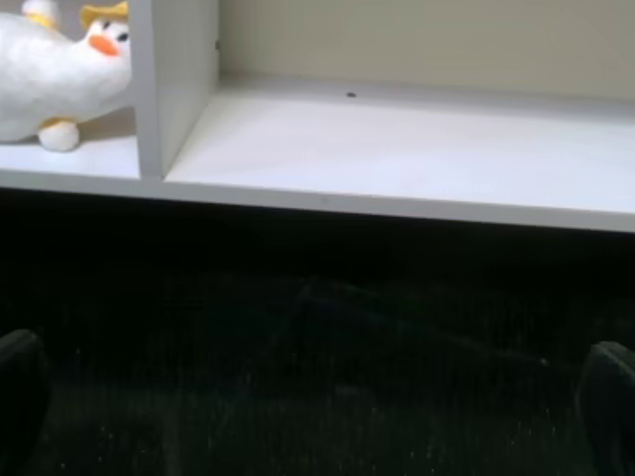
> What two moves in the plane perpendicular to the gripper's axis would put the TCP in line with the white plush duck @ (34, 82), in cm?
15.9 cm left and 2.7 cm down
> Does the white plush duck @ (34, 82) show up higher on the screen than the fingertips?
yes
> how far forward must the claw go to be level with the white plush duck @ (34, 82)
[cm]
21.8 cm
